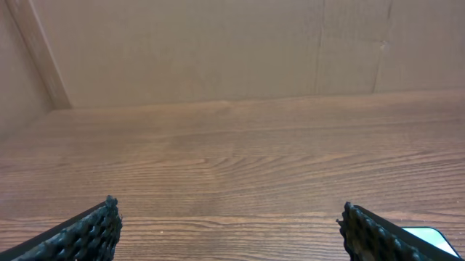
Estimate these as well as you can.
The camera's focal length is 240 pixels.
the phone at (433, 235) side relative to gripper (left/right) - Right
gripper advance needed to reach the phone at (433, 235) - 0.065 m
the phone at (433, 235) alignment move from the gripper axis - Right 0.166 m, then down 0.090 m
